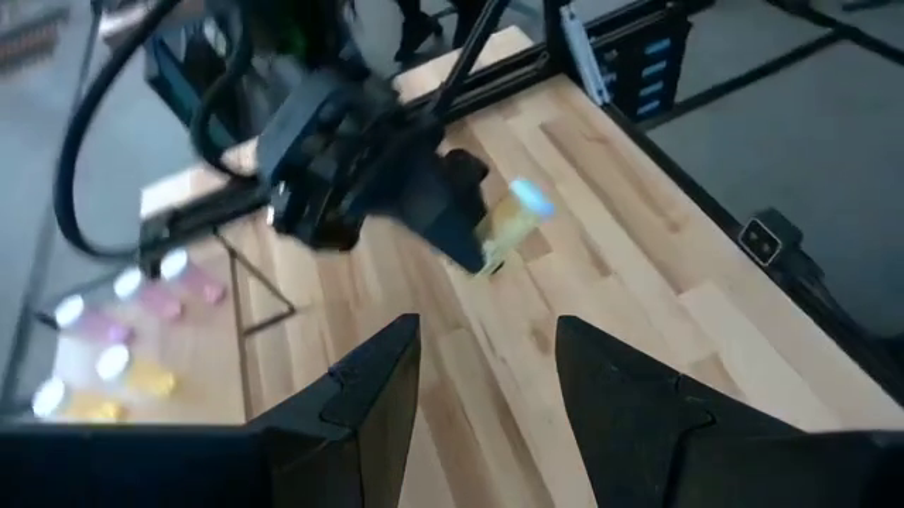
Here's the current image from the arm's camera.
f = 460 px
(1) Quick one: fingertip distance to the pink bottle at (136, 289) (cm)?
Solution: 43.1 centimeters
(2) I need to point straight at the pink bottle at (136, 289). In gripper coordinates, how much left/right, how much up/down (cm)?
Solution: left: 30.3 centimeters; down: 11.4 centimeters
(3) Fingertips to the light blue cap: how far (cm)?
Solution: 13.8 centimeters
